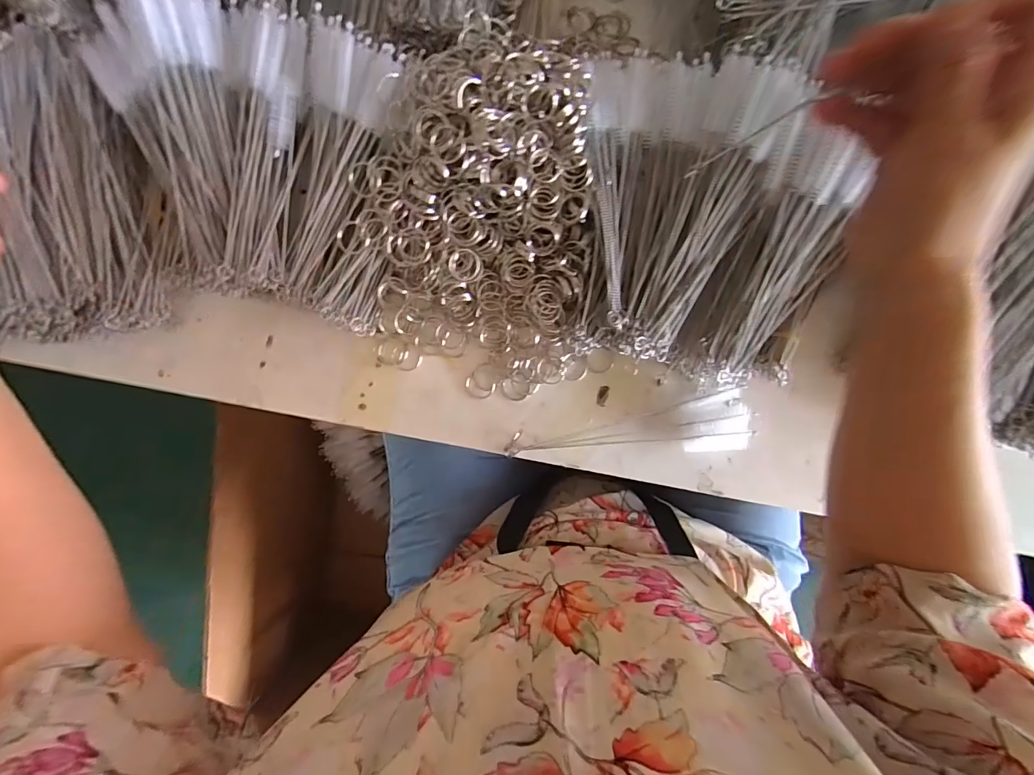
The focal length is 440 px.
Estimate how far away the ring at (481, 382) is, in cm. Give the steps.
Edge pixels: (466, 379), (501, 379)
Actual size ≈ 3.1 cm
Apparent size = 501 - 466 = 35 px
Distance = focal length × actual size / apparent size = 440 × 3.1 / 35 = 39.0 cm
